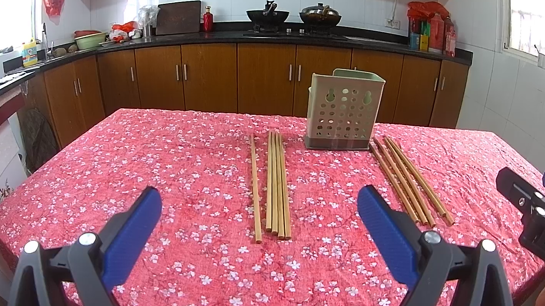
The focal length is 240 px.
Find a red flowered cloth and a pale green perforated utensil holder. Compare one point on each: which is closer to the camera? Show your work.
Red flowered cloth: pixel (192, 180), depth ≈ 34.0 cm
Pale green perforated utensil holder: pixel (343, 113), depth ≈ 40.4 cm
Compare the depths: 34.0 < 40.4
Closer to the camera: red flowered cloth
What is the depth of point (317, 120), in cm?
41.6
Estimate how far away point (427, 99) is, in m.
1.532
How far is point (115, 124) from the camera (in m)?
0.509
